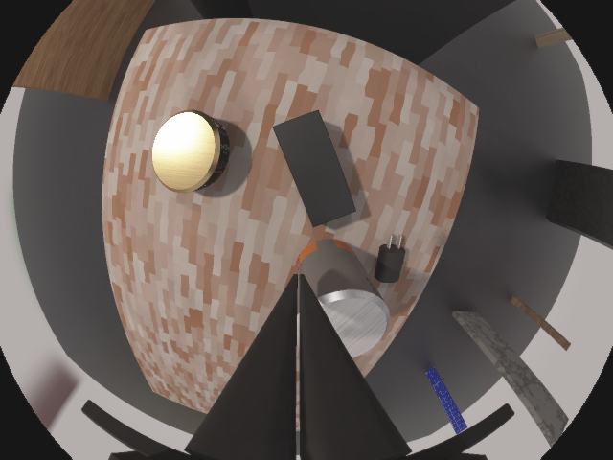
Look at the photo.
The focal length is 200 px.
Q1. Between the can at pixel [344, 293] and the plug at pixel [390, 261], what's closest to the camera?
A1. can

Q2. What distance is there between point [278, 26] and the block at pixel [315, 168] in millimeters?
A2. 189

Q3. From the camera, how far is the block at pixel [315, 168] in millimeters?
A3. 175

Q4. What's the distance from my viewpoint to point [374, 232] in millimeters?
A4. 227

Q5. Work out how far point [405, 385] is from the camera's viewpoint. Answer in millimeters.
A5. 1326

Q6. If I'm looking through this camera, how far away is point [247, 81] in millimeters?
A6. 174

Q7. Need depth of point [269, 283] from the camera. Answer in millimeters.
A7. 242

